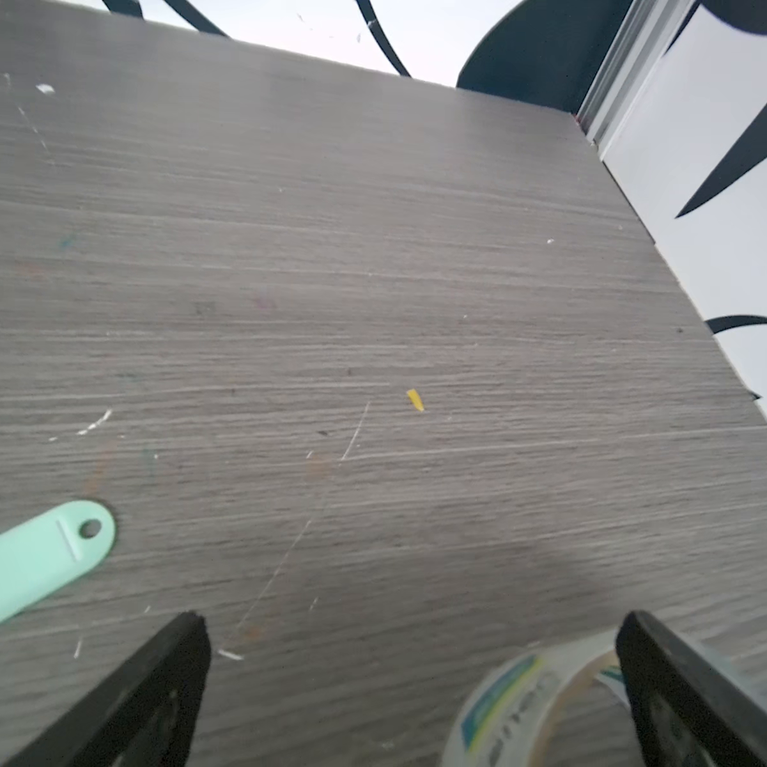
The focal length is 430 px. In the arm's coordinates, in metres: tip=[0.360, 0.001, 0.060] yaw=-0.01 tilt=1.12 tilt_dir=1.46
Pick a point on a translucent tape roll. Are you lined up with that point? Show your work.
Translucent tape roll: at (534, 691)
Spot straight below the gripper: (378, 663)
Offset right in the image ≈ 0.032 m
Offset up in the image ≈ -0.010 m
Image right, in the arm's axes = (cos(yaw), sin(yaw)) = (cos(-0.01), sin(-0.01)) = (1.000, -0.010)
Image up, in the arm's axes = (-sin(yaw), cos(yaw)) = (0.010, 1.000)
Move = offset right × image right + offset up × image up = 0.032 × (1.000, -0.010) + (-0.010) × (0.010, 1.000) = (0.032, -0.010) m
Target = tip + move = (0.360, 0.001) + (0.032, -0.010) = (0.392, -0.009) m
Length of the move = √(0.032² + (-0.010)²) = 0.034 m
Lined up (within 0.02 m)? 0.034 ≥ 0.02, so no
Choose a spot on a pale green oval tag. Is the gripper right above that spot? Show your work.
Pale green oval tag: at (7, 577)
Spot straight below the gripper: (378, 663)
Offset right in the image ≈ -0.109 m
Offset up in the image ≈ 0.018 m
Image right, in the arm's axes = (cos(yaw), sin(yaw)) = (cos(-0.01), sin(-0.01)) = (1.000, -0.010)
Image up, in the arm's axes = (-sin(yaw), cos(yaw)) = (0.010, 1.000)
Move = offset right × image right + offset up × image up = -0.109 × (1.000, -0.010) + 0.018 × (0.010, 1.000) = (-0.109, 0.019) m
Target = tip + move = (0.360, 0.001) + (-0.109, 0.019) = (0.251, 0.020) m
Length of the move = √((-0.109)² + 0.019²) = 0.111 m
Lined up (within 0.02 m)? 0.111 ≥ 0.02, so no
